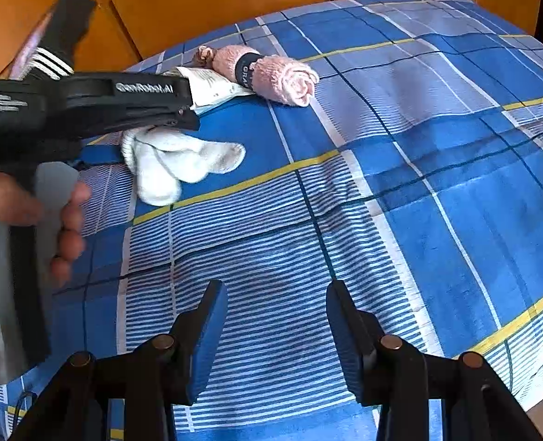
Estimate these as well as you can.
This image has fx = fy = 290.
The spot at 145,68 appears at a camera distance of 390 millimeters.
The spot at 420,249 appears at a camera distance of 145 millimeters.
The spot at 398,264 appears at a camera distance of 144 millimeters.
The spot at 228,85 appears at a camera distance of 256 millimeters.
The spot at 339,312 appears at a camera distance of 90 millimeters.
The spot at 462,348 appears at a camera distance of 111 millimeters.
The vector from the spot at 462,348 to the spot at 228,85 has a length of 282 millimeters.
The spot at 323,95 and the spot at 339,312 sit about 213 millimeters from each other.
